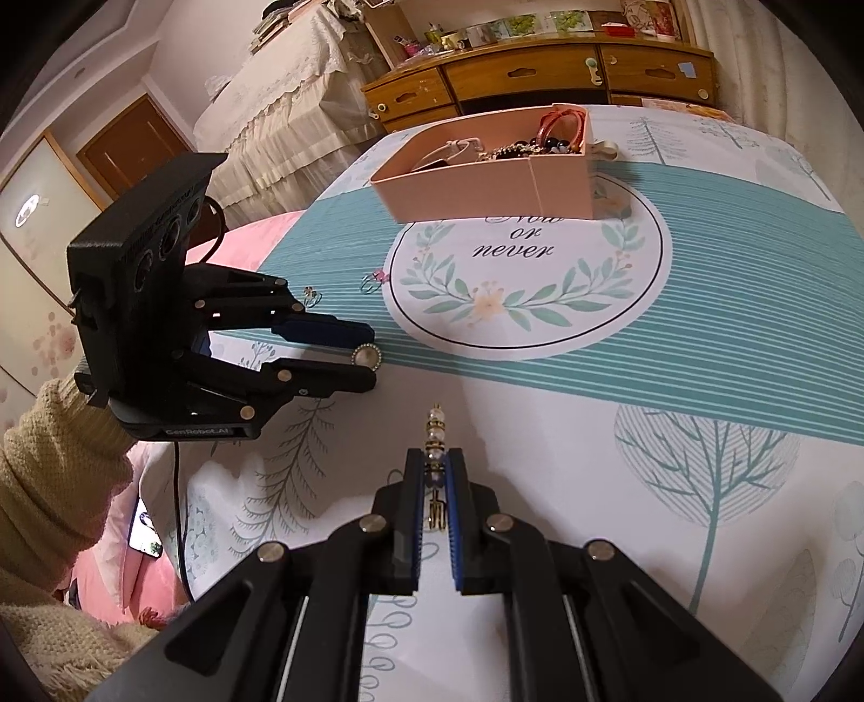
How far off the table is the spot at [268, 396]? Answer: Its height is 0.048 metres.
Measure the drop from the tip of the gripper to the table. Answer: The tips are 0.017 metres up.
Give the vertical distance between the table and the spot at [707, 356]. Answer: Its height is 0.000 metres.
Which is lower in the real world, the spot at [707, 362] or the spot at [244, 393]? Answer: It's the spot at [707, 362].
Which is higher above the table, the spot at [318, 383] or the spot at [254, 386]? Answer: The spot at [254, 386] is higher.
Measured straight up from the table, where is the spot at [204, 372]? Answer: Its height is 0.075 metres.
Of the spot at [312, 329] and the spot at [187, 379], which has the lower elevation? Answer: It's the spot at [312, 329].
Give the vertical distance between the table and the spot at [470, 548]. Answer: Its height is 0.055 metres.
